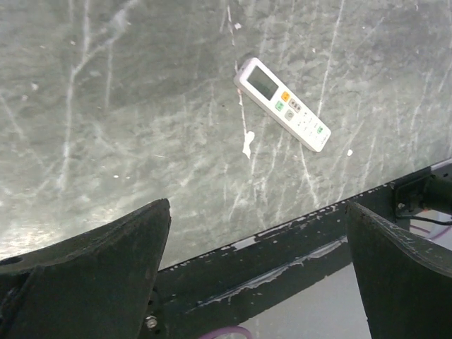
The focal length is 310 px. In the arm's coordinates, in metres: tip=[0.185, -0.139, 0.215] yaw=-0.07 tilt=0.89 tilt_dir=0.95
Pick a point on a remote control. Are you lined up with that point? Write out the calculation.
Remote control: at (282, 104)
Going straight down, the gripper lands at: (156, 159)
Gap right in the picture ≈ 0.142 m
Gap up in the picture ≈ 0.062 m
Picture right, in the arm's axes = (cos(yaw), sin(yaw)) = (cos(-0.07), sin(-0.07)) = (0.998, -0.070)
Picture up, in the arm's axes = (-sin(yaw), cos(yaw)) = (0.070, 0.998)
Move = gap right × picture right + gap up × picture up = 0.142 × (0.998, -0.070) + 0.062 × (0.070, 0.998) = (0.146, 0.052) m
Goal = tip + move = (0.185, -0.139) + (0.146, 0.052) = (0.331, -0.087) m
Length of the move = √(0.146² + 0.052²) = 0.155 m
Lined up (within 0.02 m)? 0.155 ≥ 0.02, so no
